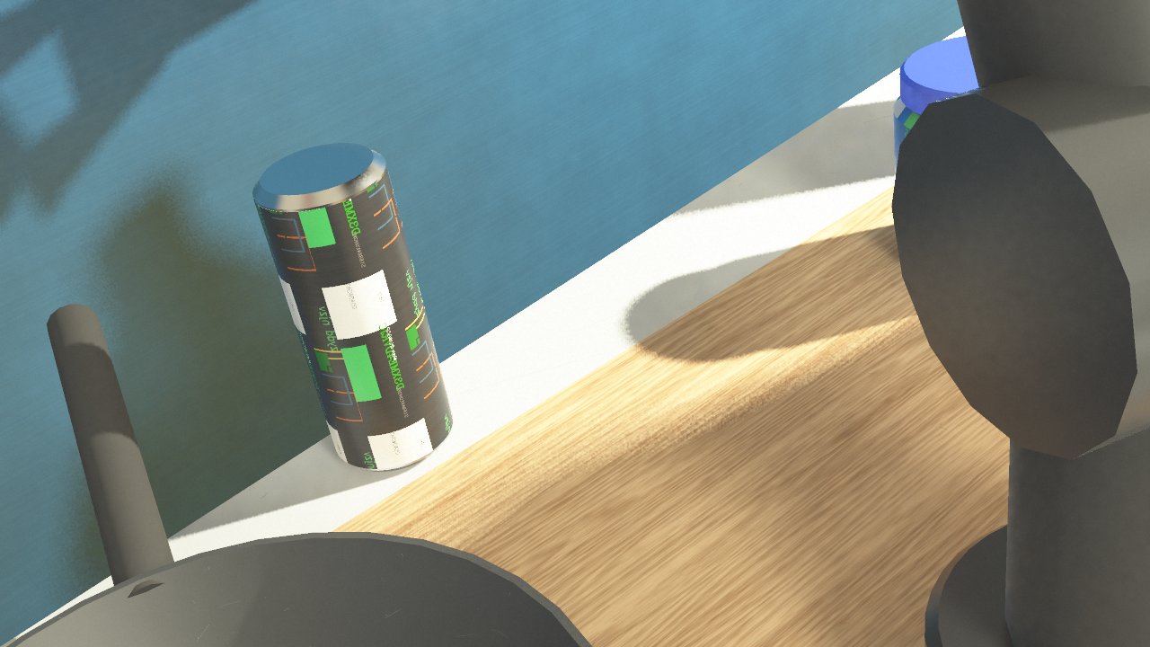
Is the point at column 676, row 76 less than 1800 mm out from the lens? Return a boolean.
Answer:
true
So how far is the point at column 666, row 202 from the can seen at column 356, row 304?
Answer:
~632 mm
Am I right that the can seen at column 356, row 304 is closer to the camera than the point at column 1101, row 429, or not? Return a boolean.
Answer:
false
Is the point at column 666, row 202 further away from the camera than the point at column 189, row 217? Return a boolean.
Answer:
true
Need depth of the point at column 400, row 615 from the camera.
Answer:
Roughly 435 mm.
How much more distant than the point at column 293, row 199 is the point at column 459, row 226?
Answer:
Something like 464 mm.
How long would a straight line from the point at column 676, row 76 to the point at column 293, row 199 be?
Answer:
637 mm or so.
